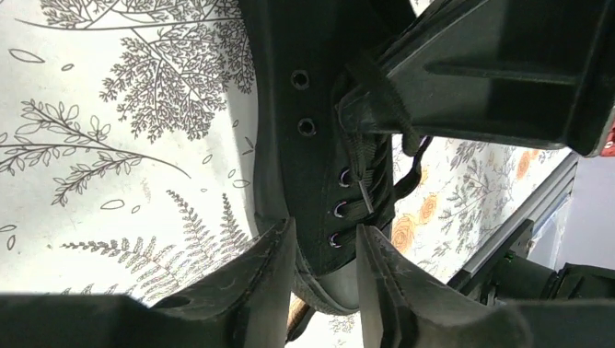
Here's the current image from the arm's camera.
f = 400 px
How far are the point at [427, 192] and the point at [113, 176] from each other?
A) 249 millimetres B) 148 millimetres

A

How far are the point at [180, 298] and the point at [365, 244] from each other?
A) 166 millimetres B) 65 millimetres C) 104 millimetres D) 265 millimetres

B

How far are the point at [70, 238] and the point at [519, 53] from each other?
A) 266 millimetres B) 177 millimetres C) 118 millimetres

B

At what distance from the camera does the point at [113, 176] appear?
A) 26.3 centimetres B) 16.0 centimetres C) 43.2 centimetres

B

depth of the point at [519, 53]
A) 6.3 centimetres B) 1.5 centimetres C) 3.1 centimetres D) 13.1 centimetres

D

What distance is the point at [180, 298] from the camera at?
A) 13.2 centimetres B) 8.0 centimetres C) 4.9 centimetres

B

